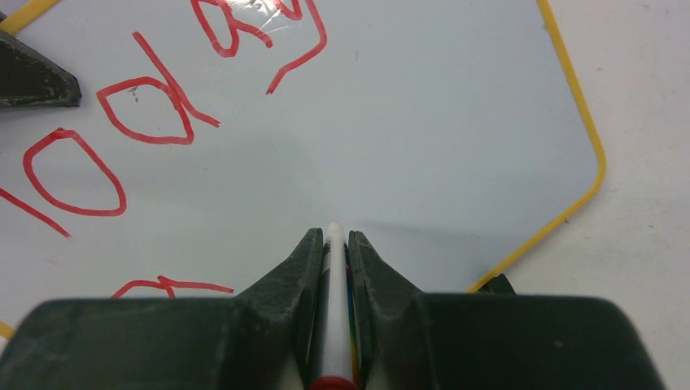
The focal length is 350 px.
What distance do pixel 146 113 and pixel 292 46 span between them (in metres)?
0.078

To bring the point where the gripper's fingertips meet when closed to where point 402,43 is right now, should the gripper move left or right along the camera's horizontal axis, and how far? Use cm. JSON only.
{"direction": "right", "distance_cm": 3.5}

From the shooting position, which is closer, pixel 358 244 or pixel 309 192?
pixel 358 244

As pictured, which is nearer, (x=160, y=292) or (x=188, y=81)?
(x=188, y=81)

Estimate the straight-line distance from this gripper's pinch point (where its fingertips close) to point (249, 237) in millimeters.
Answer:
69

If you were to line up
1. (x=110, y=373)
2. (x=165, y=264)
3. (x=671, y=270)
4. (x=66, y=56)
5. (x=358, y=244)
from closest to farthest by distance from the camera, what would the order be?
(x=110, y=373) → (x=358, y=244) → (x=66, y=56) → (x=165, y=264) → (x=671, y=270)

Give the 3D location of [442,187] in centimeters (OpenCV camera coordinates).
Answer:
(6.2, -0.4, 21.9)

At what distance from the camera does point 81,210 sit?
173mm

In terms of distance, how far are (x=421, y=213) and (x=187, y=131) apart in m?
0.141

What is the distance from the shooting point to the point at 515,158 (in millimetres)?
227

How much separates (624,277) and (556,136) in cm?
11.5

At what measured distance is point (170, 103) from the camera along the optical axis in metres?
0.170

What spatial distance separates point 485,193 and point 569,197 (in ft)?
0.232

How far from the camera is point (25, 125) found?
0.158 m

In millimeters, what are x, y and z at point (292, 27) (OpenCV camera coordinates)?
(-25, -83, 174)

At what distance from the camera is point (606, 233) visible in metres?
0.261

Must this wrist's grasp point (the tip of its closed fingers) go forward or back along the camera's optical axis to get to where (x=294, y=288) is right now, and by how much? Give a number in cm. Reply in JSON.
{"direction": "back", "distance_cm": 6.6}

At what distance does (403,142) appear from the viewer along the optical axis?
0.205m

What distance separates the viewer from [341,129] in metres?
0.194

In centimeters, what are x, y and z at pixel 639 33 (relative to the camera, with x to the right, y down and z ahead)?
(26.5, -14.4, 31.2)

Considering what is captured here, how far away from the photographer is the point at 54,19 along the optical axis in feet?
0.493

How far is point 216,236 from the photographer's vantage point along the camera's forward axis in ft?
0.634

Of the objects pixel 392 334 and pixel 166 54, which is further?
pixel 166 54

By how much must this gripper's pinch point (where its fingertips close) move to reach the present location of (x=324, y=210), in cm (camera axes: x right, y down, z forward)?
(-0.7, -0.9, 5.5)

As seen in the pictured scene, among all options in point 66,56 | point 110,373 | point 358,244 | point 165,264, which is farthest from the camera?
point 165,264

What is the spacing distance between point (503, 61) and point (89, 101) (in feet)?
0.719

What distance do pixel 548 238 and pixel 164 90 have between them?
27.7cm
